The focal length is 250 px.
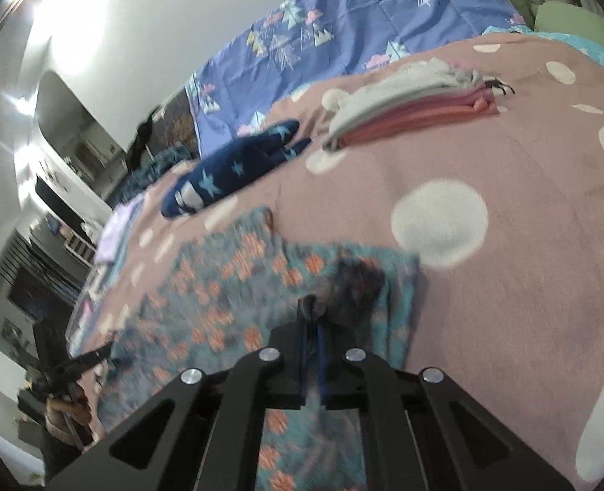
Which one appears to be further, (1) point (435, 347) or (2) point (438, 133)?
(2) point (438, 133)

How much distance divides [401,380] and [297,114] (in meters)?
0.601

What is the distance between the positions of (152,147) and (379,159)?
1478mm

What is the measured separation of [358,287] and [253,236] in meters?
0.156

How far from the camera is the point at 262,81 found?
845 millimetres

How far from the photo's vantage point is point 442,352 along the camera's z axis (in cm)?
10.2

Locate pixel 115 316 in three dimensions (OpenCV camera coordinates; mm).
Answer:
(-481, 183, 489)

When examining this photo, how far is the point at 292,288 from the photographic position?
0.587 feet

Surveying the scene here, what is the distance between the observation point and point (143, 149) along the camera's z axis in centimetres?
123.7

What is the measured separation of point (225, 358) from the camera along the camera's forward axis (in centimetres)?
18.0

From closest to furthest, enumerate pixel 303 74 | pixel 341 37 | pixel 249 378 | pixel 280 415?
1. pixel 249 378
2. pixel 280 415
3. pixel 341 37
4. pixel 303 74

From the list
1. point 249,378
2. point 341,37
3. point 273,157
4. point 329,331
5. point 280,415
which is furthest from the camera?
point 341,37

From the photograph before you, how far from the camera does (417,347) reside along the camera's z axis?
0.369 ft

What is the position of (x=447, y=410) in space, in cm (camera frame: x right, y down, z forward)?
(3.9, 4.6, 4.8)

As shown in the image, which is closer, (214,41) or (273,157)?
(273,157)

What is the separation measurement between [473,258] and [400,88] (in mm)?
219

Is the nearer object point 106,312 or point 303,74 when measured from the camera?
point 106,312

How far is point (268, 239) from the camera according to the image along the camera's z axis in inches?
9.40

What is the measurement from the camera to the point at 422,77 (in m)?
0.231

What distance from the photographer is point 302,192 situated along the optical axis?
0.261 metres

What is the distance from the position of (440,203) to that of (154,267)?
1.500ft

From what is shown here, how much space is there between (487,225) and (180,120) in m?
1.379

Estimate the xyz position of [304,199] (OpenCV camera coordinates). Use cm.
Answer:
(0.2, -4.7, 25.1)
